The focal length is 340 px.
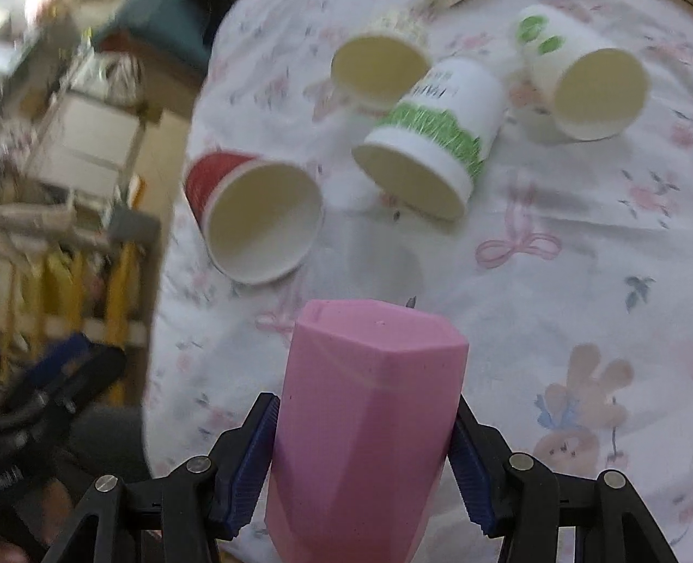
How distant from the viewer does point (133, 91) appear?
60.0 cm

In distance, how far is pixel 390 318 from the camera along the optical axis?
0.10 metres

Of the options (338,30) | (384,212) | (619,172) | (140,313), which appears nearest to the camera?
(619,172)

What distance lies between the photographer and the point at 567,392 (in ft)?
0.44

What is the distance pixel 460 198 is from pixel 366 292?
86mm

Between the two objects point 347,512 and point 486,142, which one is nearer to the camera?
point 347,512

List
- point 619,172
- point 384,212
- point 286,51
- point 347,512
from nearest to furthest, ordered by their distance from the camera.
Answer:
point 347,512 < point 619,172 < point 384,212 < point 286,51

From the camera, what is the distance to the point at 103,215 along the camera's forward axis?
1886 mm

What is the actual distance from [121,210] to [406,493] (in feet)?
5.33

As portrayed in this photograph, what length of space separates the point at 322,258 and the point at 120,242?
1.48m

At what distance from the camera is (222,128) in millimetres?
335

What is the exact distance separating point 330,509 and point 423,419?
0.04 metres

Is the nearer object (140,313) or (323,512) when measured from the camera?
(323,512)

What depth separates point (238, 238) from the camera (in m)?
0.21

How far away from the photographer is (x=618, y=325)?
128mm

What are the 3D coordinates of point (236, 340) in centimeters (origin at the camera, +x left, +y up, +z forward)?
(8.8, -4.6, 25.5)

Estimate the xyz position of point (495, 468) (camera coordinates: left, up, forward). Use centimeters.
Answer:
(-3.6, -4.5, 6.7)

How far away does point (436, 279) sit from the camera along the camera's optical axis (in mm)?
189

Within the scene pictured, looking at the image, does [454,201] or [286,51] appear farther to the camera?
[286,51]

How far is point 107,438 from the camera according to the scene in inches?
10.57

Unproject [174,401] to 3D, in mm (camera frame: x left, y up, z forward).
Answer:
(160, -106, 266)

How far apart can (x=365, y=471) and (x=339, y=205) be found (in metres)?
0.19

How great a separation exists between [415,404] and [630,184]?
0.18m
